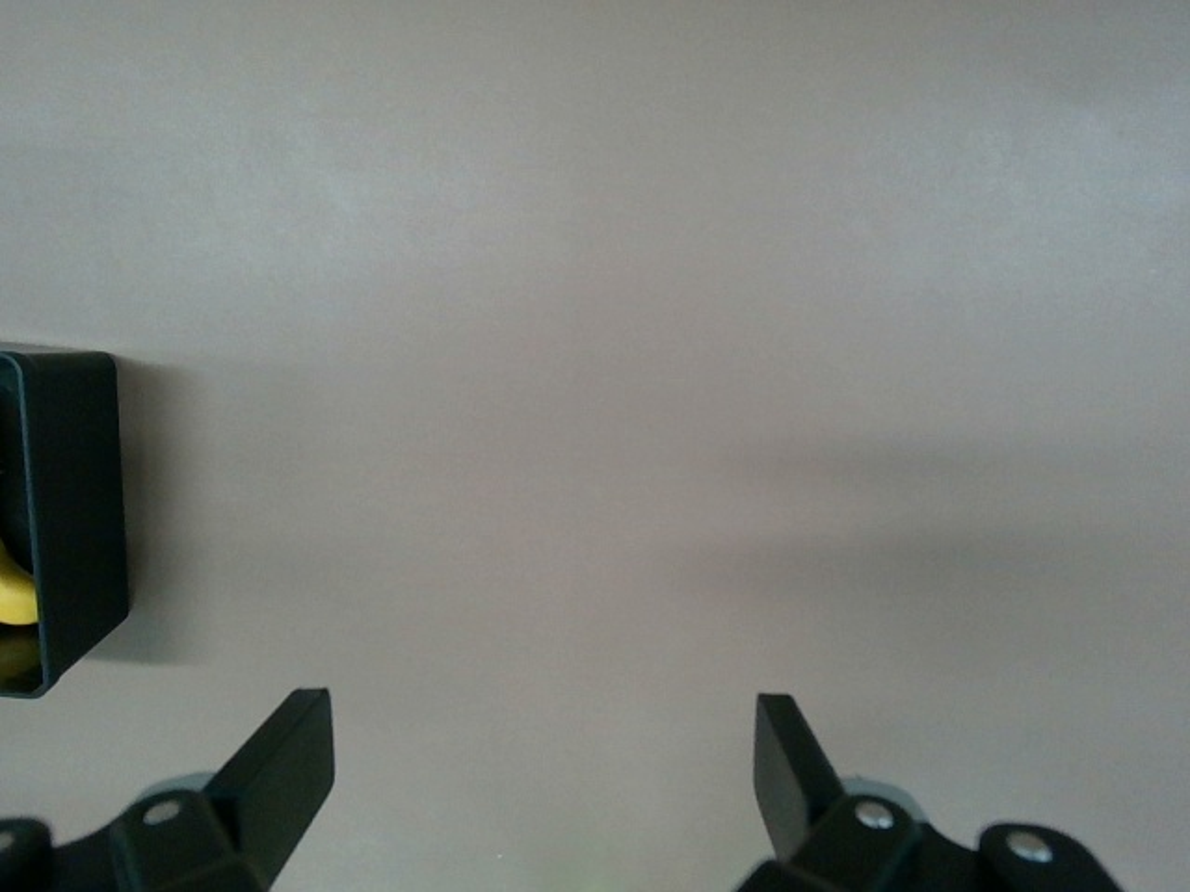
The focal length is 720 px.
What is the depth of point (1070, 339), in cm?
52.6
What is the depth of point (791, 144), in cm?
50.4
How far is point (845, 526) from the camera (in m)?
0.557
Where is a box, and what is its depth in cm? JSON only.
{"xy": [64, 521], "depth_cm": 49.1}
